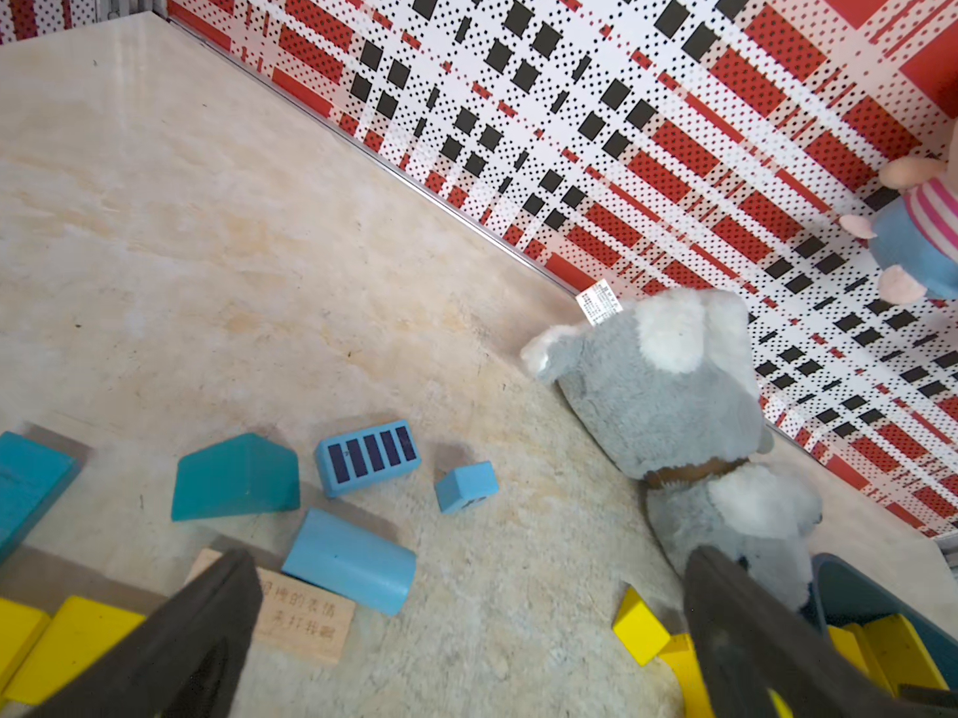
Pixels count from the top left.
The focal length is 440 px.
- If the image is covered over from the bottom upward, is the yellow brick at column 642, row 634 hidden before the teal block at column 241, row 476?
= yes
- Between the claim that the yellow brick at column 642, row 634 is further left than the teal block at column 241, row 476 and the claim that the teal block at column 241, row 476 is further left than the yellow brick at column 642, row 634, which is correct, the second claim or the first claim?
= the second claim
- If someone who confuses left with right were asked to point at the object on the left here, which would they point at, the teal block at column 241, row 476 or the yellow brick at column 642, row 634?
= the yellow brick
